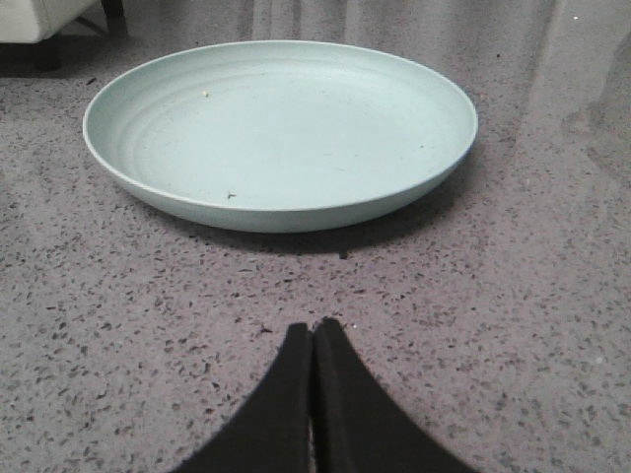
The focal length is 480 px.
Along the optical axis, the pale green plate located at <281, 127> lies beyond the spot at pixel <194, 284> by 99 mm.
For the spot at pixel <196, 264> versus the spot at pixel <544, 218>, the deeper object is the spot at pixel <544, 218>.
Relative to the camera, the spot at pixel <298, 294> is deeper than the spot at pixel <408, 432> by 116 mm.
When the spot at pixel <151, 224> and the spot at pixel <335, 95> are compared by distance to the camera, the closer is the spot at pixel <151, 224>.
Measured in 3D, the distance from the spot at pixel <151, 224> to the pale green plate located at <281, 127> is 105 mm.
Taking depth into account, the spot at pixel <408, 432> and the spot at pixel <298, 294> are 118 mm apart.
